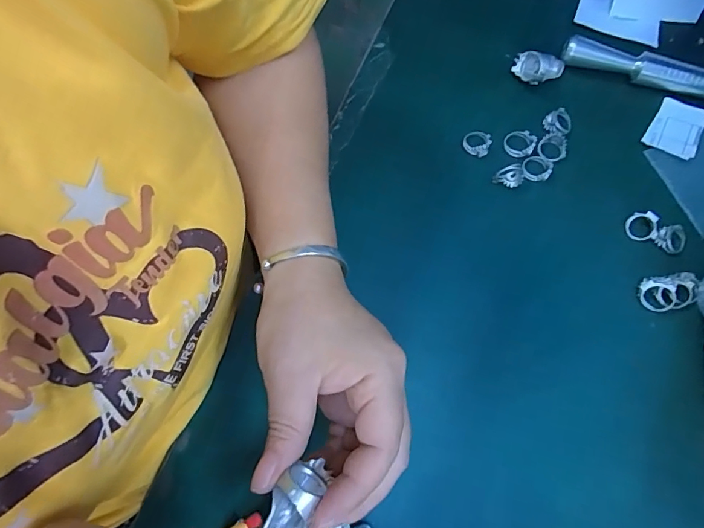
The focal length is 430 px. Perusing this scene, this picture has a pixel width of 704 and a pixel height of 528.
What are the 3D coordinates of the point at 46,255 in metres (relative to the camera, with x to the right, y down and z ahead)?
(-0.108, -0.003, 0.156)

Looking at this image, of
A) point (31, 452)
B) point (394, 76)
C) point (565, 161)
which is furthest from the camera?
point (394, 76)

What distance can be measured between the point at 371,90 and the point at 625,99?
0.215 meters

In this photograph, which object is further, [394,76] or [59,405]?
[394,76]

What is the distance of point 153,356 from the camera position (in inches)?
8.19

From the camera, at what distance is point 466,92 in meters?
0.366

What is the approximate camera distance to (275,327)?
0.208 metres

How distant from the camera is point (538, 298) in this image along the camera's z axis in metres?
0.306

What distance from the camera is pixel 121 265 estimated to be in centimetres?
17.5

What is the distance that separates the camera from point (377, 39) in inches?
15.05

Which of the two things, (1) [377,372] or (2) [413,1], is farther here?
(2) [413,1]

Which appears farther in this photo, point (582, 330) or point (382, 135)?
point (382, 135)

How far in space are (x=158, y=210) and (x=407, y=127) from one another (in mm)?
236

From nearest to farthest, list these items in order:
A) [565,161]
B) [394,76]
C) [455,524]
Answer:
[455,524], [565,161], [394,76]

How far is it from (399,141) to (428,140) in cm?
2.3

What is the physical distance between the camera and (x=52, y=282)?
0.162 metres

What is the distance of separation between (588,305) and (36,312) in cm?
31.9

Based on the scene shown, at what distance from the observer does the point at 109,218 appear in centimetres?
15.8

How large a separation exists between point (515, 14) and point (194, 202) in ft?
1.147

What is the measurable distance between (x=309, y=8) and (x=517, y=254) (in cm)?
21.2

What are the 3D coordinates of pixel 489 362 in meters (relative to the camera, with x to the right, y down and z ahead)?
(0.097, 0.069, 0.301)

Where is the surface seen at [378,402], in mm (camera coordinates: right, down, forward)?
(12, 61, 190)

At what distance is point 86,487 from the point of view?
0.194 meters
